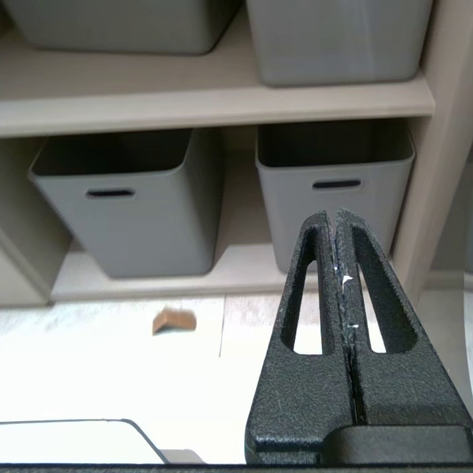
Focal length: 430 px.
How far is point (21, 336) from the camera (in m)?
0.862
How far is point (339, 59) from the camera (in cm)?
58.6
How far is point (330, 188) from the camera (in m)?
0.705
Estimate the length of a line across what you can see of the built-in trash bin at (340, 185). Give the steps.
Physical size ≈ 24.3 cm
Edge pixels: (264, 200), (409, 172)
Size in pixels = √((409 − 264)² + (200 − 172)²) = 148 px
